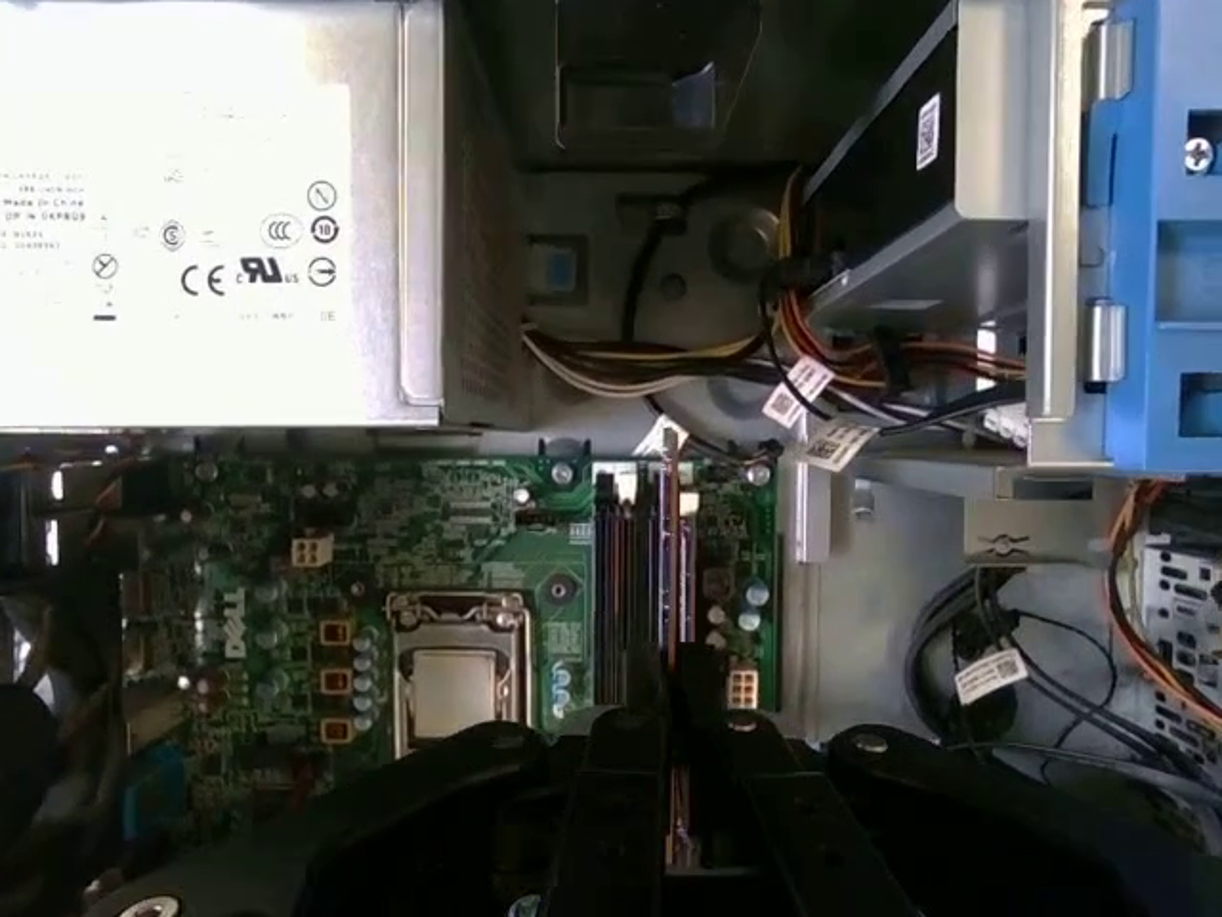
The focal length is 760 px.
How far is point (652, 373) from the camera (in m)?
0.276
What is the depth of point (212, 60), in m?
0.133
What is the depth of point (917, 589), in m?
0.300
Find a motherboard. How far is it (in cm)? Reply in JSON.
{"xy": [350, 610], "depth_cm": 28.1}
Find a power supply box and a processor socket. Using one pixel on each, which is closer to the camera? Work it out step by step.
Power supply box: at (260, 211), depth ≈ 13.4 cm
Processor socket: at (461, 640), depth ≈ 27.7 cm
Depths: 13.4 < 27.7
Closer to the camera: power supply box
